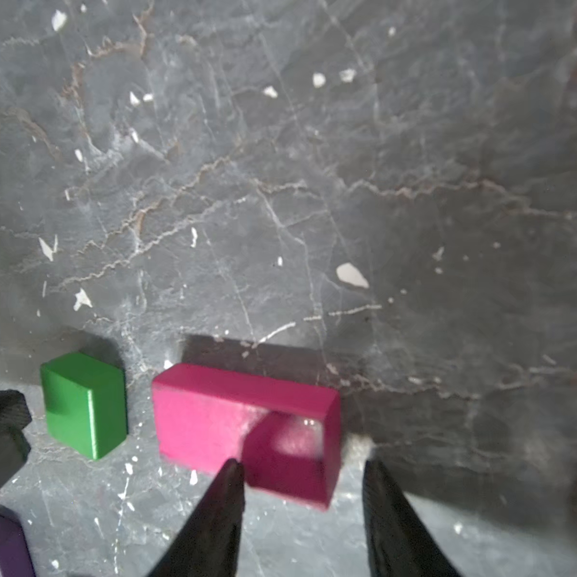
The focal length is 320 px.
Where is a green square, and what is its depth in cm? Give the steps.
Location: (81, 383)
Edge pixels: (45, 409), (125, 402)
Size in the image = √((125 - 45)² + (409 - 402)²) = 80 px
Actual size ≈ 3.2 cm
Depth = focal length · actual size / size in the image = 320 · 3.2 / 80 = 12.8 cm
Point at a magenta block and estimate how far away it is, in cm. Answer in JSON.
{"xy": [264, 421], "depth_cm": 9.2}
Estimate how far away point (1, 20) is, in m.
0.115
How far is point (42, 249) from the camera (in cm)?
13.4
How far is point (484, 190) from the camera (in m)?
0.074
